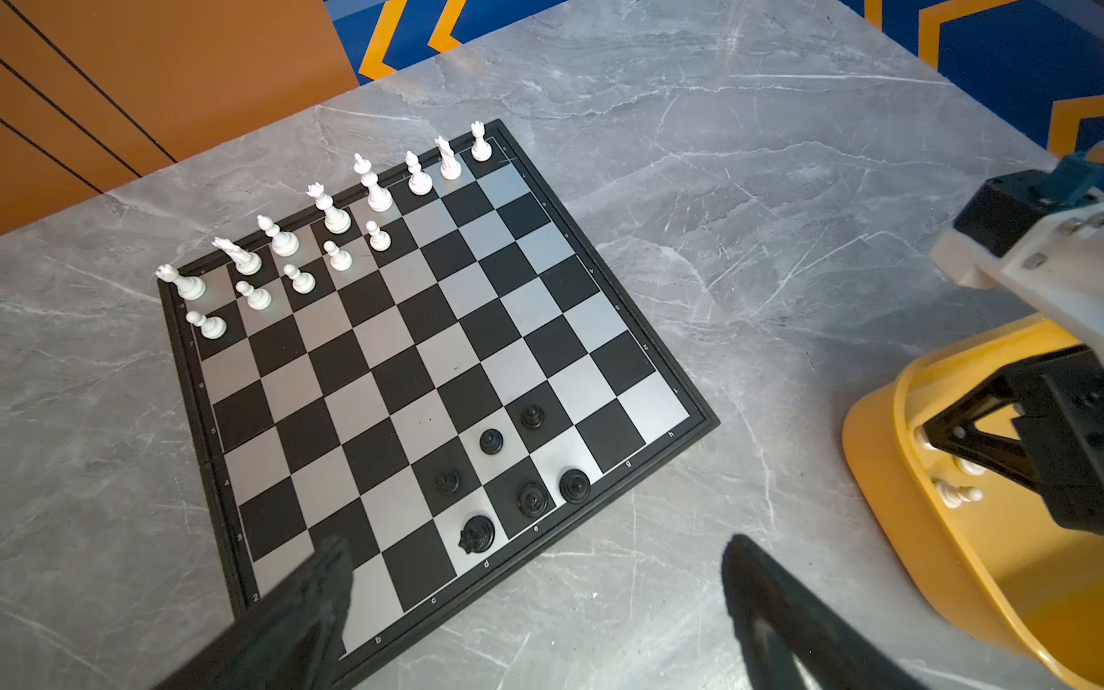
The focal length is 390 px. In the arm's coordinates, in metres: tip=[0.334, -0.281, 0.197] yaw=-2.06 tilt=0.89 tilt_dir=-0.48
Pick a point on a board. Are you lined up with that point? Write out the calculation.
Board: pixel (334, 388)
Where the gripper would land if lowered straight down: (536, 539)
Offset right in the image: about -0.145 m
Offset up in the image: about 0.092 m
Image right, in the arm's axes = (cos(yaw), sin(yaw)) = (cos(-2.06), sin(-2.06)) = (-0.470, -0.883)
Image up, in the arm's axes = (-sin(yaw), cos(yaw)) = (0.883, -0.470)
Move = offset right * image right + offset up * image up = -0.145 * (-0.470, -0.883) + 0.092 * (0.883, -0.470) = (0.149, 0.085) m
Goal = tip + move = (0.334, -0.281) + (0.149, 0.085) = (0.483, -0.196) m
Distance to move = sqrt(0.149^2 + 0.085^2) = 0.172 m
Lined up (within 0.02 m)? 0.172 >= 0.02, so no
